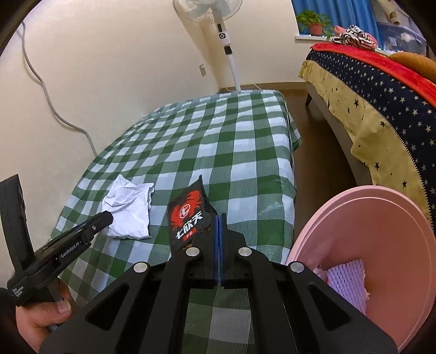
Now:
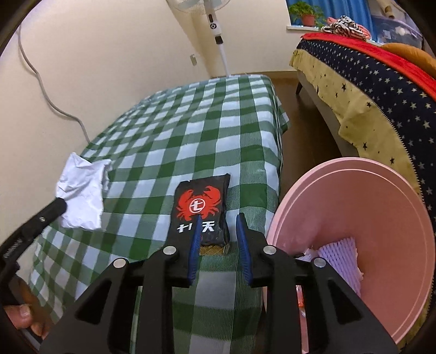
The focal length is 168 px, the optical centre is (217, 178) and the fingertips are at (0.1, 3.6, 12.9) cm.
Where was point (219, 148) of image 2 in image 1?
[234, 176]
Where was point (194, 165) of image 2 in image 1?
[209, 194]
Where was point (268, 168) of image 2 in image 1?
[285, 201]
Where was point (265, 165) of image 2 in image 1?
[283, 199]
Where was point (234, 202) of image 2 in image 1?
[251, 238]
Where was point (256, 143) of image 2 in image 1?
[273, 173]
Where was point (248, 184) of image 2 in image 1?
[266, 220]
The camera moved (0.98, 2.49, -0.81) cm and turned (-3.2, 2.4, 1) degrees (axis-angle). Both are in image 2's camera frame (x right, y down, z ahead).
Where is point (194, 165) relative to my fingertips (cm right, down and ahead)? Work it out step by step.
Match in image 1: (209, 194)
Lens distortion: small
Without the rotation = (209, 194) rotated by (3.2, -2.4, -1) degrees = (202, 185)
Disparity in y = 185 - 165 = 20 px
Pixels from centre = 185 - 178 = 7 px
Depth = (focal length * move down - pixels from centre * move ahead) / disparity = (168 * 2.49 - 7 * (-0.81)) / 20 = (418.32 - (-5.67)) / 20 = 423.99 / 20 = 21.2 cm
Right of the camera = (x - centre x) * depth / focal length = (194 - 217) * 21.2 / 168 = -2.9 cm
Down from the camera = (y - centre y) * depth / focal length = (165 - 178) * 21.2 / 168 = -1.6 cm
Offset = (right, down, depth) - fingertips = (-2.9, -1.6, 21.2) - (0.1, 3.6, 12.9) = (-3.0, -5.2, 8.3) cm
If I closed now, would that point be between the fingertips? no
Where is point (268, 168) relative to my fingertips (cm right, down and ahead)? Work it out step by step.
Match in image 1: (285, 201)
Lens distortion: too large to triangulate
Depth ~ 17.5 cm
Right of the camera ~ 5.4 cm
Down from the camera ~ -1.2 cm
Offset = (right, down, depth) - fingertips = (5.4, -1.2, 17.5) - (0.1, 3.6, 12.9) = (5.3, -4.8, 4.6) cm
If I closed now, would that point be between the fingertips? no
